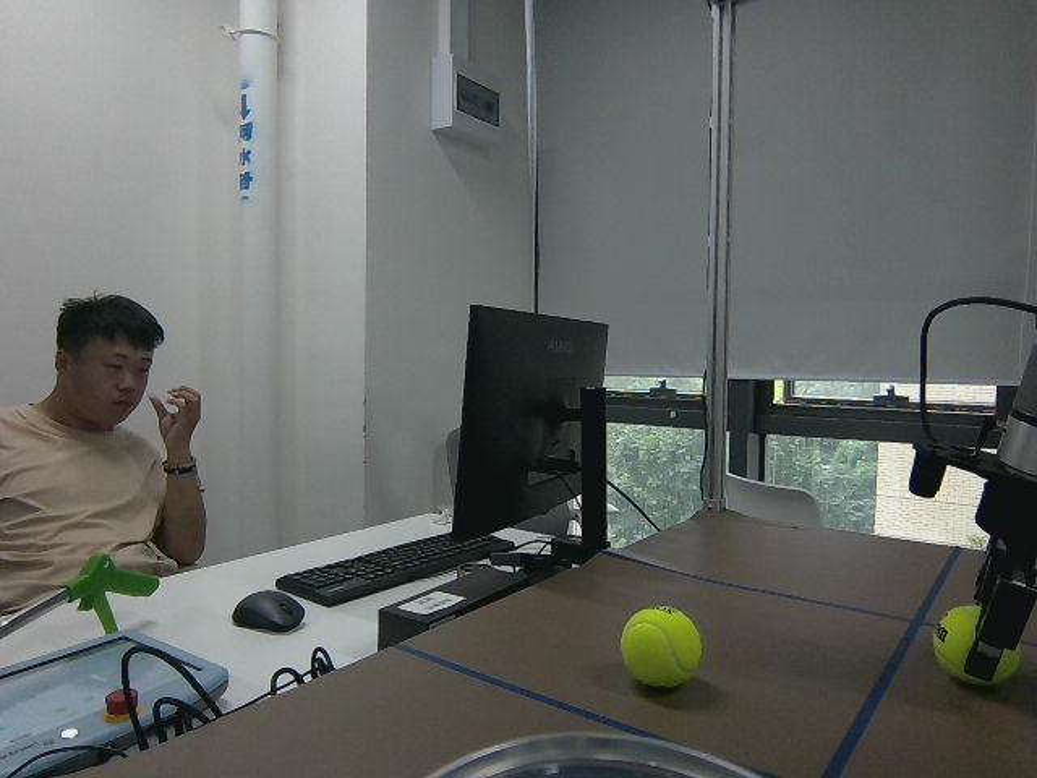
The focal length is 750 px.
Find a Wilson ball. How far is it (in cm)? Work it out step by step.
Position in the image: (660, 641)
Endpoints: (621, 646), (702, 646)
Size in pixels = 702 - 621 = 81 px
Actual size ≈ 6.8 cm
Depth = focal length · actual size / size in pixels = 750 · 6.8 / 81 = 63.0 cm
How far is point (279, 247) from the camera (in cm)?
255.3
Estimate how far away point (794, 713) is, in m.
0.606
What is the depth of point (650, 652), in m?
0.631
